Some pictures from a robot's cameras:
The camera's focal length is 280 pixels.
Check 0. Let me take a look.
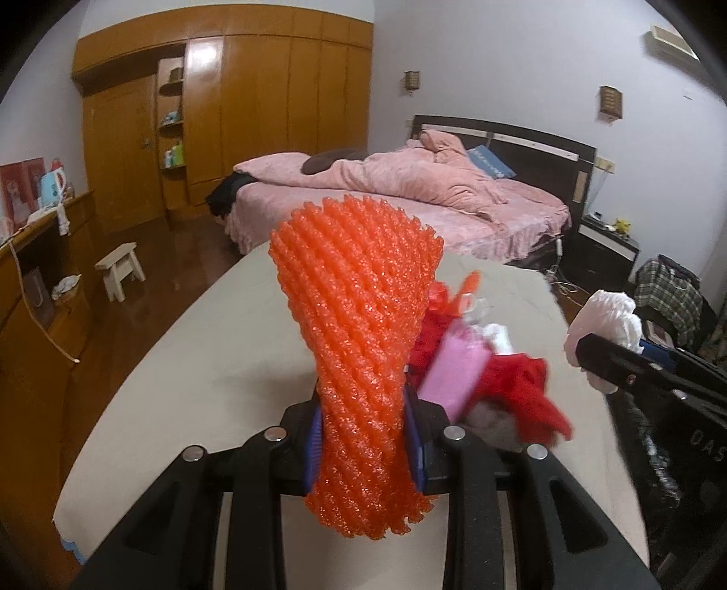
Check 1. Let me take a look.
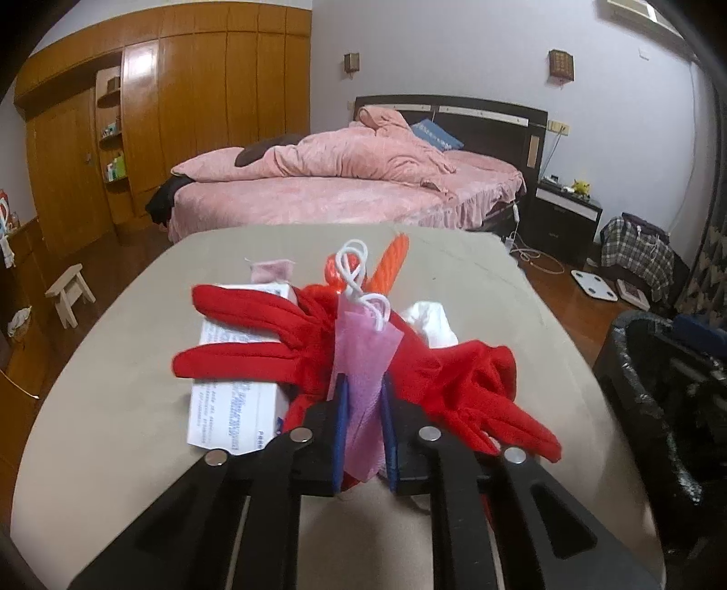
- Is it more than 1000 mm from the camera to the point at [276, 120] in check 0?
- yes
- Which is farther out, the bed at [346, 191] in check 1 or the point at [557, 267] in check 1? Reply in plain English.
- Probably the point at [557, 267] in check 1.
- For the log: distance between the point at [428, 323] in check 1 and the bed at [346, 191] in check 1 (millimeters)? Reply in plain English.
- The distance is about 780 mm.
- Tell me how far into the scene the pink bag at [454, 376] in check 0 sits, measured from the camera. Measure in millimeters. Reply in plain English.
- Approximately 208 mm.
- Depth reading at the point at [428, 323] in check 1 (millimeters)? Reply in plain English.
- I'd estimate 169 mm.
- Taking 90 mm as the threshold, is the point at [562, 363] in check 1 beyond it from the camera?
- yes
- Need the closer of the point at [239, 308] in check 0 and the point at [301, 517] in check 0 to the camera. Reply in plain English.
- the point at [301, 517] in check 0
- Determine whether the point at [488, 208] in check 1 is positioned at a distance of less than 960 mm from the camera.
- no
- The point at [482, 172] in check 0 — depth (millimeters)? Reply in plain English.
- I'd say 1338 mm.
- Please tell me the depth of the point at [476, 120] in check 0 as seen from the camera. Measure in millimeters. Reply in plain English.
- Looks like 2014 mm.
